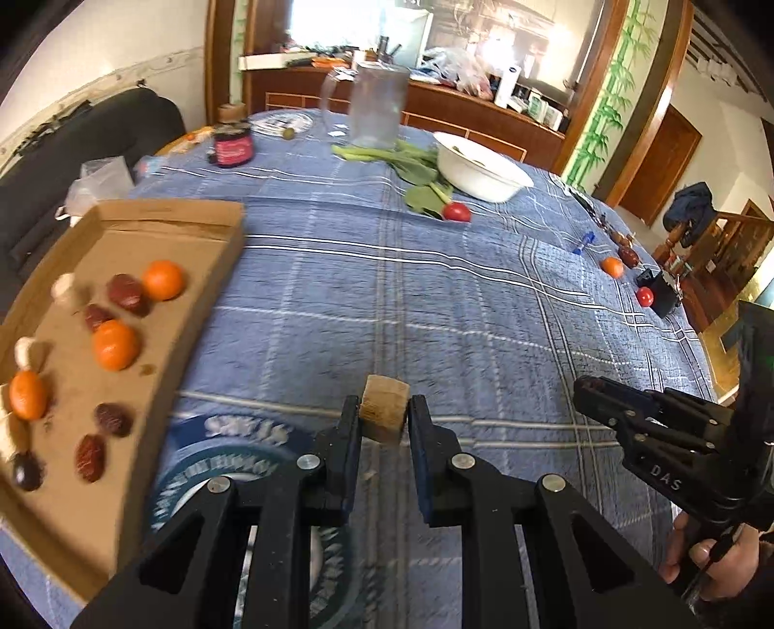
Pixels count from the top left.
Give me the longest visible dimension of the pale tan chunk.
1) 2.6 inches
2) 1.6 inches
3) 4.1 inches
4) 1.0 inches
4) 1.0 inches
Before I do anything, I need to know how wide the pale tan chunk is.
0.7 inches
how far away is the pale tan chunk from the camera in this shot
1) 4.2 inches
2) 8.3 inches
1) 4.2 inches
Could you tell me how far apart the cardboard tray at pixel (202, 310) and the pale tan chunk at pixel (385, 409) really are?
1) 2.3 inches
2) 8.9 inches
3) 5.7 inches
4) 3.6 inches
3) 5.7 inches
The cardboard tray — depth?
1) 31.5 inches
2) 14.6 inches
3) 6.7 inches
3) 6.7 inches
